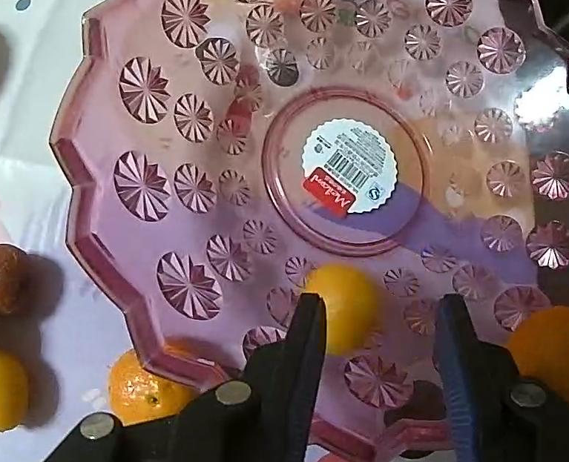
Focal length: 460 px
The surface at x=167, y=139 vs the surface at x=509, y=444: how much deeper into the scene is the first? Estimated 0.125 m.
Please tell me whether the surface at x=77, y=130 or the surface at x=464, y=140 is farther from the camera. I'd go with the surface at x=464, y=140.
Find the distance between the surface at x=170, y=44 and the camera. The surface at x=170, y=44 sits about 0.190 m away.
What's the as-the-crow-flies distance from the surface at x=167, y=139 to the surface at x=464, y=140? They're about 0.172 m apart.
